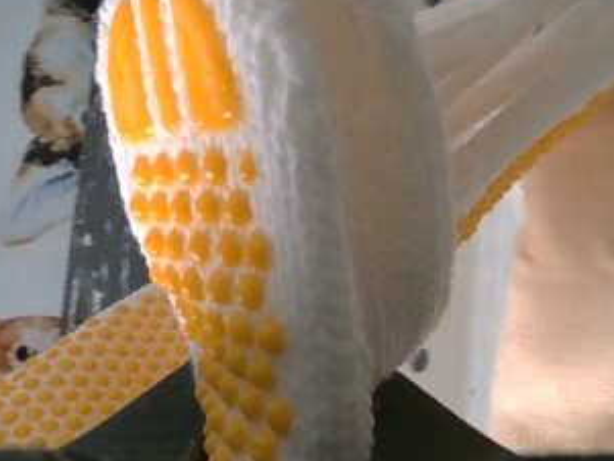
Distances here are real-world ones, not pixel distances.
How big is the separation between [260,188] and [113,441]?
3.1cm

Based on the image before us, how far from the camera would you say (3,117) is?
2.103 ft

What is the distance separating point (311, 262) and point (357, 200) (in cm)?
1.2

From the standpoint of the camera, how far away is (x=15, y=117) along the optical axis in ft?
2.120

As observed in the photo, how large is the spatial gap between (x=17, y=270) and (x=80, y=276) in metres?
0.105

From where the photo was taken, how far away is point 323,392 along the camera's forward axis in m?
0.070

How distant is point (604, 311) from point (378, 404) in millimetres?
113

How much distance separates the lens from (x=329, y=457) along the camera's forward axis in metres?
0.070

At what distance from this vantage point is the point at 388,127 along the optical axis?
80 millimetres

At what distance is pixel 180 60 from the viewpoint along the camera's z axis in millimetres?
72

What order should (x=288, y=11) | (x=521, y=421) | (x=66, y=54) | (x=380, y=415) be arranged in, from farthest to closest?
(x=66, y=54) > (x=521, y=421) > (x=380, y=415) > (x=288, y=11)

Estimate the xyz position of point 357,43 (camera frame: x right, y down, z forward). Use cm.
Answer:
(0.5, -1.8, 7.7)

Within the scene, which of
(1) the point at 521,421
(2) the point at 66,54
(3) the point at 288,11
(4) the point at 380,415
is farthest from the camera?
(2) the point at 66,54

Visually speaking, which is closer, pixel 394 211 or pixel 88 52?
pixel 394 211

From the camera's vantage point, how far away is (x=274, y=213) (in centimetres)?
7.0

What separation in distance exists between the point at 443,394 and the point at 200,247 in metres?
0.218

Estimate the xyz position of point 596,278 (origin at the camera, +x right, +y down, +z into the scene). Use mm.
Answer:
(68, 11, 189)

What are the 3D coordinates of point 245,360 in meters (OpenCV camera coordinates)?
(-0.006, 0.012, 0.073)

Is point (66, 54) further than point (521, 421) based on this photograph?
Yes

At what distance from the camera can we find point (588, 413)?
0.636 feet

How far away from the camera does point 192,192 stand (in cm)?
7.5
